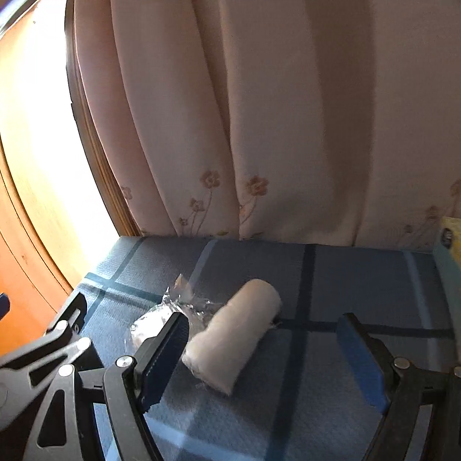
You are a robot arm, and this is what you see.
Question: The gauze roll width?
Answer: roughly 3 centimeters

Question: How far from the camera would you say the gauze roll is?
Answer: roughly 13 centimeters

